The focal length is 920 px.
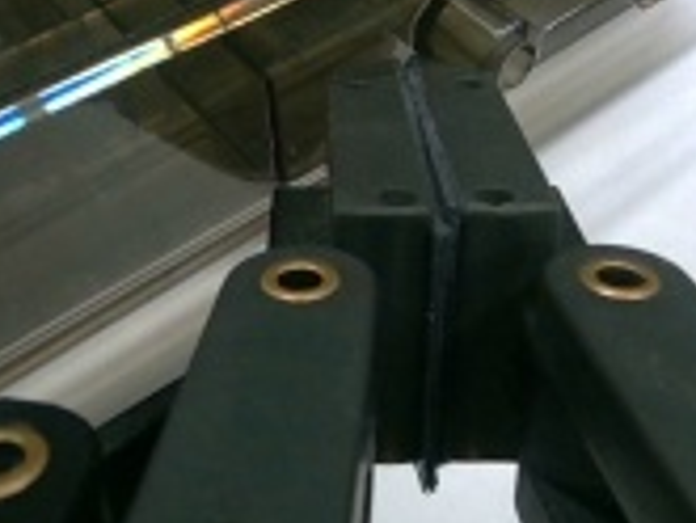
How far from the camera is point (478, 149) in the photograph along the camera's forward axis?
0.310 feet

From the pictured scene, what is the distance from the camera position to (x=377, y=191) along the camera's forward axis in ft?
0.28

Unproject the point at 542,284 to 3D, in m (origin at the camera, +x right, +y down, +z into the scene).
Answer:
(0.016, 0.002, 0.079)

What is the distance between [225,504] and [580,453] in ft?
0.11

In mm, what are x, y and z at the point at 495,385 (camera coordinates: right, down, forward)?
(14, 12, 90)

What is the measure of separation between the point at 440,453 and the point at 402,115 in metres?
0.04

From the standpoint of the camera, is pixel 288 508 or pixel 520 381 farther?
pixel 520 381

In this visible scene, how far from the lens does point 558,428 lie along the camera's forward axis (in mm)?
81

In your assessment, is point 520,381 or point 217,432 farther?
point 520,381

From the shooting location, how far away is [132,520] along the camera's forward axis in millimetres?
55

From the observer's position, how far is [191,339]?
0.18 metres

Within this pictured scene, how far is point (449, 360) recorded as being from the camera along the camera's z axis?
0.09 metres

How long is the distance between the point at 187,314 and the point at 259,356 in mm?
117

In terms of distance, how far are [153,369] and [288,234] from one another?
0.09 m

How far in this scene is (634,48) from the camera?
0.748 ft

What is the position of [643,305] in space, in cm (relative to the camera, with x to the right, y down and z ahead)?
(2.4, 0.3, 7.5)

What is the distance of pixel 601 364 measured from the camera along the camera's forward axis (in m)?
0.07

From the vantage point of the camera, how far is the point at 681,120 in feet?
0.70
